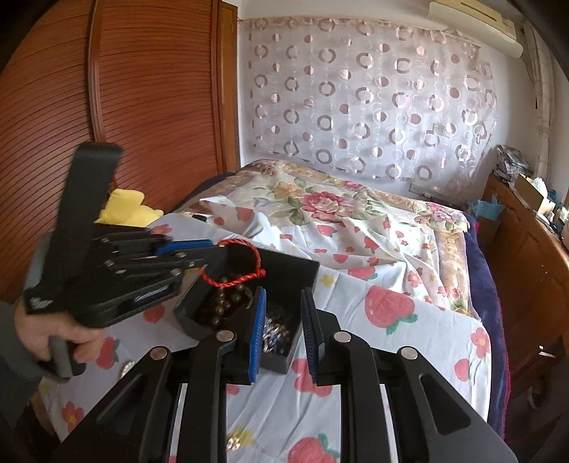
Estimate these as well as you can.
How far are the beads seen at 221,303 and the open black box seen at 295,274 from each other? Answer in centimeters.

I'd say 9.7 cm.

What's the range from the camera to the open black box seen at 295,274? Answer in centimeters.

Around 26.9 cm.

What is the direct line distance between the surface at 408,298 and the surface at 442,91? Answer in centimeters.

That's roughly 184.1 cm.

